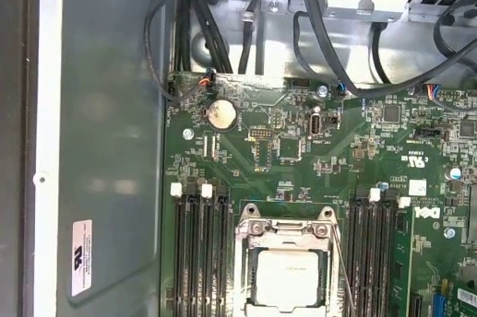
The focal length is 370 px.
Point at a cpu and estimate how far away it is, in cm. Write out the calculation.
Location: (286, 279)
Edge pixels: (255, 280), (318, 282)
Size in the image = sqrt((318 - 255)**2 + (282 - 280)**2) = 63 px
True size ~ 4.5 cm
Distance = focal length * true size / size in the image = 370 * 4.5 / 63 = 26.4 cm
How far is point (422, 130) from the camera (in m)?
0.263
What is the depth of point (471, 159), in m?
0.275
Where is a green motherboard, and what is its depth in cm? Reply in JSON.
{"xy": [295, 146], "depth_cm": 26.7}
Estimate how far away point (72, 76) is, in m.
0.134
